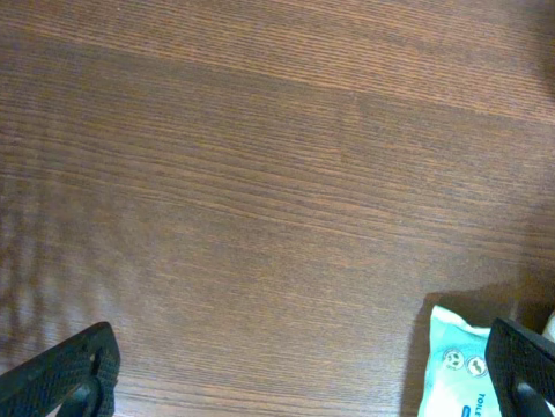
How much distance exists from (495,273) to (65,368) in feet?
0.94

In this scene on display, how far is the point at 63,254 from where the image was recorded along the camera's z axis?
0.30 metres

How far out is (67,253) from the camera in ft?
1.00

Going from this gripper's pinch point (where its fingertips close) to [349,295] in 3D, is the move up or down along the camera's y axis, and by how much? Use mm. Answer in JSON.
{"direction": "down", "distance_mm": 34}

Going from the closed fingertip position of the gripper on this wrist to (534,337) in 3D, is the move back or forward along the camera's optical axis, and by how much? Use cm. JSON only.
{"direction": "back", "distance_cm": 1.8}

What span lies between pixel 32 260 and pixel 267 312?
18.9 cm

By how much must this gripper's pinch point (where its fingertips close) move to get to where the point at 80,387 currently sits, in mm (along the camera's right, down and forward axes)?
(-49, 6, -10)

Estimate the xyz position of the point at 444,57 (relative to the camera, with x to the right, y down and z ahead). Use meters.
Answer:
(0.121, -0.110, 0.263)

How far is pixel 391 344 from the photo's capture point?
28.8 cm

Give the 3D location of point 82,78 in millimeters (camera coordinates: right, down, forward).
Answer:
(-145, -97, 289)

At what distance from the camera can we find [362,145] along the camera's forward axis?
10.82 inches

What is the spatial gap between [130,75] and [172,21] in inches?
2.00

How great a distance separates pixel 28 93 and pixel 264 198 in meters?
0.19

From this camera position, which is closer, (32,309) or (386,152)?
(386,152)

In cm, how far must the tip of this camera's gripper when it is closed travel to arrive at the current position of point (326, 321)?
20.6

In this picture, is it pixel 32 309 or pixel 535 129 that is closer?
pixel 535 129

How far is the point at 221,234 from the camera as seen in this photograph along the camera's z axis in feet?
0.96

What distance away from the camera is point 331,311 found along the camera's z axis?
11.40 inches

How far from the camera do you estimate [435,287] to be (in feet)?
0.92

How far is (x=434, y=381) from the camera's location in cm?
26.5

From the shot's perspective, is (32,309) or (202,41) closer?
(202,41)

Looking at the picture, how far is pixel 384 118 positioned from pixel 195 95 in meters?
0.14

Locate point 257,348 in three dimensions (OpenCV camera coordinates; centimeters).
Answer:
(-1.5, 11.0, 29.8)

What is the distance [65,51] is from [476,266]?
13.75 inches

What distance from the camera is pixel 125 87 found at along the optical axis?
28.7 centimetres
